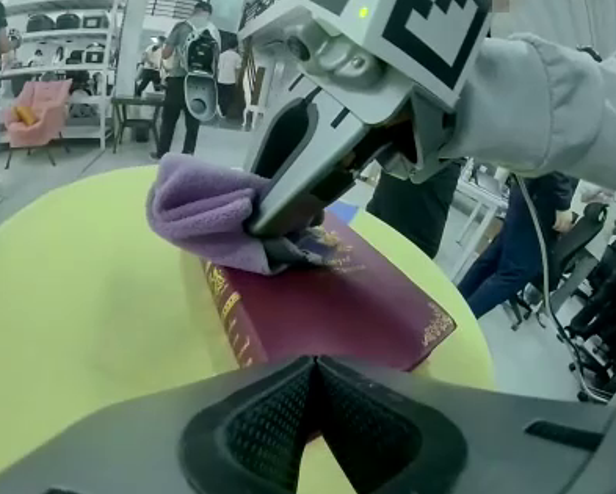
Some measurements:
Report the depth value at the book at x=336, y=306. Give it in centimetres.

15.7 centimetres

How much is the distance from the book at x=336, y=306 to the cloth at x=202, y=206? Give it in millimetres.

107 millimetres

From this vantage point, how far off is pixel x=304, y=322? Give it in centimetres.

14.5 centimetres

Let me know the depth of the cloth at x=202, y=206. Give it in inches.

5.3 inches

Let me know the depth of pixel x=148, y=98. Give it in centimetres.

249.1 centimetres

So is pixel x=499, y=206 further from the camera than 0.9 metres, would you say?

Yes

